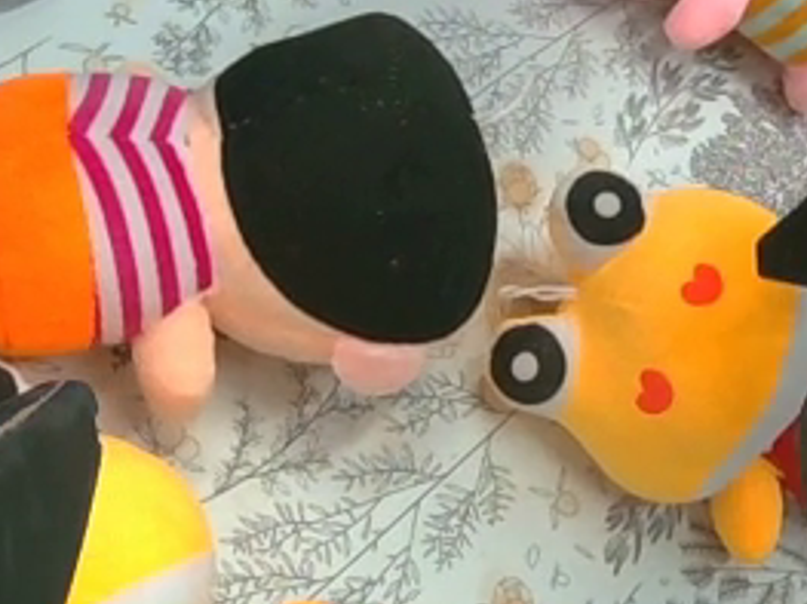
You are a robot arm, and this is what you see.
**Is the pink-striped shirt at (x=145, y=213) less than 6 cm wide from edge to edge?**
yes

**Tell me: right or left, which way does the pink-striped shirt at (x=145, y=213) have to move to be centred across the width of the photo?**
right

